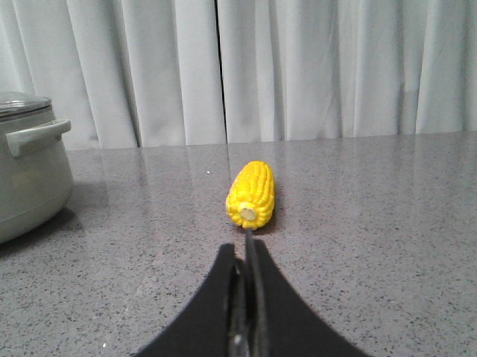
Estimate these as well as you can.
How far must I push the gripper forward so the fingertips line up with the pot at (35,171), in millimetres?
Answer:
272 millimetres
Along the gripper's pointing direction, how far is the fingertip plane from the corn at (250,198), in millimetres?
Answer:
244 millimetres
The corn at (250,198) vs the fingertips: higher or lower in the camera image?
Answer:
higher
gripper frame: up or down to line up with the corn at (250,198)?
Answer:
down
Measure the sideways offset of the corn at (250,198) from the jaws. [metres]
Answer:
right by 0.010 metres
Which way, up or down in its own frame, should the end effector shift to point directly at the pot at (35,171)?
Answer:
down
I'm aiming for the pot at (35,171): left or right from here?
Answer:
left
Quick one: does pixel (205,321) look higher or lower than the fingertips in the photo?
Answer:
lower
